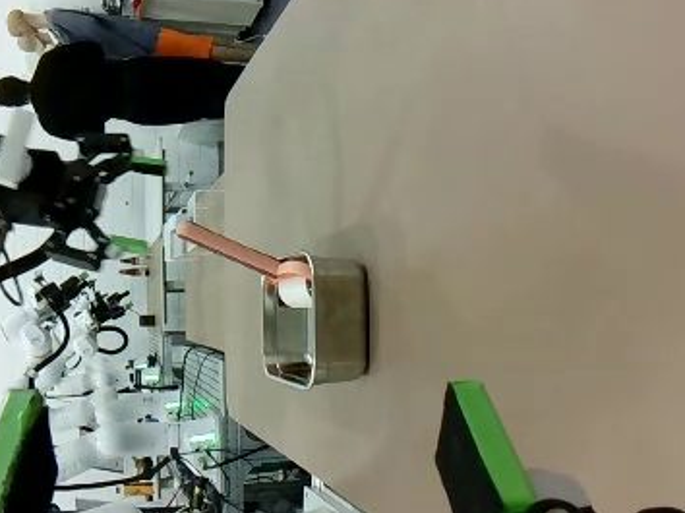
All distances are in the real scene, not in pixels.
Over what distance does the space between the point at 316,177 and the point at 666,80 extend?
1.691 ft

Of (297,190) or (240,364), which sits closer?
(297,190)

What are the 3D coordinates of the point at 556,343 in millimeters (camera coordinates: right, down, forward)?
(120, 49, 381)

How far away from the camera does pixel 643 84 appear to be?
0.31m

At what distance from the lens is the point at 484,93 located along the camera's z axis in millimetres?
450

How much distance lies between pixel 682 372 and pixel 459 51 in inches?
11.09

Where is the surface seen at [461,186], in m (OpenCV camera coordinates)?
(0.083, -0.047, 0.481)

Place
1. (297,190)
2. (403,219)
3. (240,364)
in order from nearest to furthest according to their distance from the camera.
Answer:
1. (403,219)
2. (297,190)
3. (240,364)

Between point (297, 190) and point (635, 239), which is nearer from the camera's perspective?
point (635, 239)

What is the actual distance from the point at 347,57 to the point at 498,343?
14.47 inches

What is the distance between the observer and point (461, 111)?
0.48 metres

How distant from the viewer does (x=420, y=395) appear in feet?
1.76

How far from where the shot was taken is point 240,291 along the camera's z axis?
44.41 inches

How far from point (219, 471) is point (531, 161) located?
6.193 feet

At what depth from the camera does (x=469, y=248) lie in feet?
1.56

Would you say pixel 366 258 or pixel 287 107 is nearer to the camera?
pixel 366 258

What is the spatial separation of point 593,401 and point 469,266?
5.92 inches

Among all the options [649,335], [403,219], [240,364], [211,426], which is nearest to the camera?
[649,335]

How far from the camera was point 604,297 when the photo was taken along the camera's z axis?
34.5 cm

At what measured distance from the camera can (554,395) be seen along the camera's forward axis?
0.38 meters

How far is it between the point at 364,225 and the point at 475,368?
0.22m

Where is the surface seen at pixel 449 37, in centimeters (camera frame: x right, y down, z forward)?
(8.0, -15.7, 49.1)

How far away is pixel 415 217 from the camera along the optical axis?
0.55 metres
